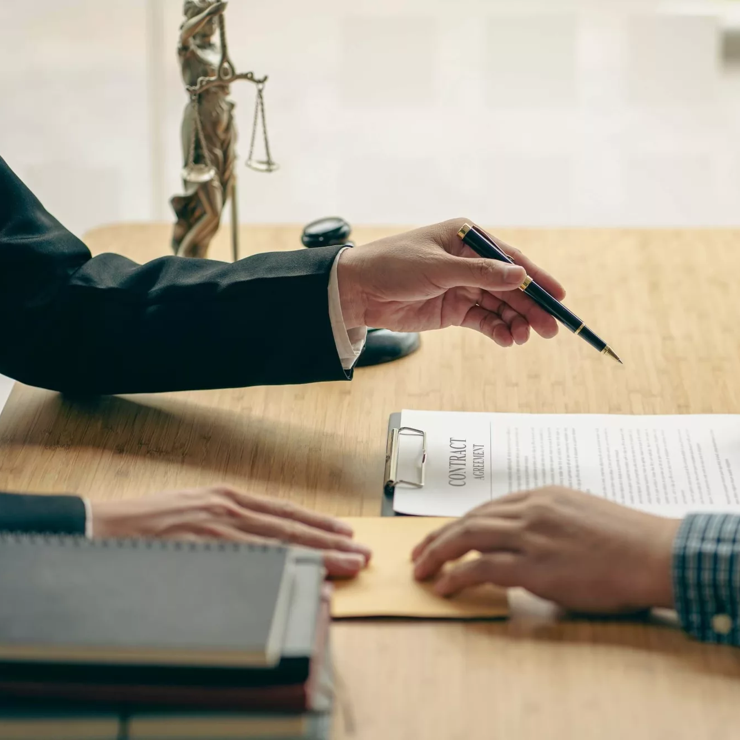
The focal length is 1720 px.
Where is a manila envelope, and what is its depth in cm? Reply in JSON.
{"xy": [399, 579], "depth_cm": 100.8}
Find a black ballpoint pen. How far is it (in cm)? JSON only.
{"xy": [534, 289], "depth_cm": 119.4}
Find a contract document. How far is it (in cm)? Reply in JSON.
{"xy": [610, 460], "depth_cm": 112.2}
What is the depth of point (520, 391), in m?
1.220
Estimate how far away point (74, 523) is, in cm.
99.9
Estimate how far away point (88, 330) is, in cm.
118.9
